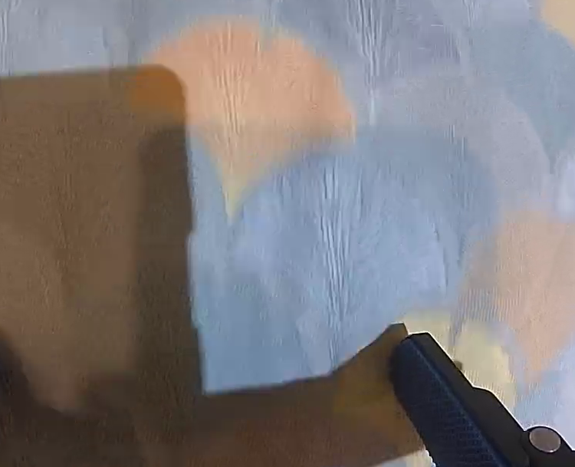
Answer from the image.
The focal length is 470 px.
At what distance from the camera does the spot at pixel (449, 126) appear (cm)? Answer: Looks like 12.5 cm.
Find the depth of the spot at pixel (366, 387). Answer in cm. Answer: Close to 11.4 cm.
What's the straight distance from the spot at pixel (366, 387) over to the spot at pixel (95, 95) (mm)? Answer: I get 101 mm.
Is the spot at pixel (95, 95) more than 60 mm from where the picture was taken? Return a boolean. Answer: true
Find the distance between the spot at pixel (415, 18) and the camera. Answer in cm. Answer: Around 12.8 cm.
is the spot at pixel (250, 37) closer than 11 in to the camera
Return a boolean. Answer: true
